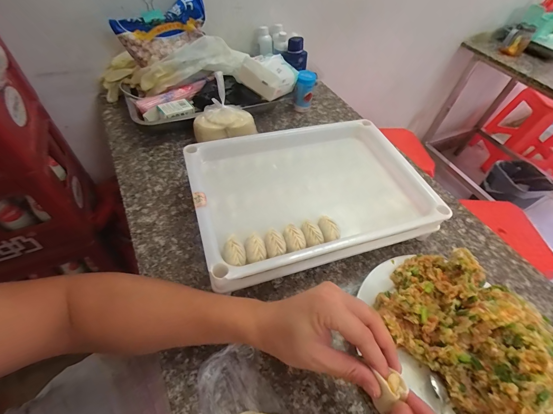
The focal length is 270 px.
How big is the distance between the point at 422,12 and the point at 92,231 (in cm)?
141.0

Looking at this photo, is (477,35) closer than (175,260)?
No

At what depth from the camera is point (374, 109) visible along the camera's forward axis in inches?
57.48

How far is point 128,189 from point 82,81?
0.393m

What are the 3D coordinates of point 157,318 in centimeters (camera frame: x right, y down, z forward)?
(-13.4, 12.6, 30.6)

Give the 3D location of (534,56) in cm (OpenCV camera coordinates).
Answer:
(105.3, -61.5, 111.2)

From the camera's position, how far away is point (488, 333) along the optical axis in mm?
316

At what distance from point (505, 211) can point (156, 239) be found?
1090mm

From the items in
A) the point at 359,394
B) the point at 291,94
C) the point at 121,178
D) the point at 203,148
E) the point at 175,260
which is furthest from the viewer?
the point at 291,94

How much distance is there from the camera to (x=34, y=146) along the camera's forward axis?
1.876 feet

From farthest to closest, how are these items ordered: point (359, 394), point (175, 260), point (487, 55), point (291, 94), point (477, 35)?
point (477, 35), point (487, 55), point (291, 94), point (175, 260), point (359, 394)

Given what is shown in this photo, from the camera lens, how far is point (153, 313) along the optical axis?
1.009 ft

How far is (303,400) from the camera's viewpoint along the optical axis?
0.328m

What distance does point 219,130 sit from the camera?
1.841 feet

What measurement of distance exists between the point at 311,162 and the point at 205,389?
379 millimetres

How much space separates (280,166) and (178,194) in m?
0.198

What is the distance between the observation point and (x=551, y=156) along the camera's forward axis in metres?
1.674

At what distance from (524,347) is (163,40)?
0.790 metres

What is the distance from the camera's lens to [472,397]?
31.2 cm

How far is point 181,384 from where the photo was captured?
328 millimetres

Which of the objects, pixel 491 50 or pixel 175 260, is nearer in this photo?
pixel 175 260

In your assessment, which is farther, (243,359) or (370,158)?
(370,158)

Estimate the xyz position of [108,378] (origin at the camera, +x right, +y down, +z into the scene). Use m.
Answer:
(-0.295, 0.301, 0.477)
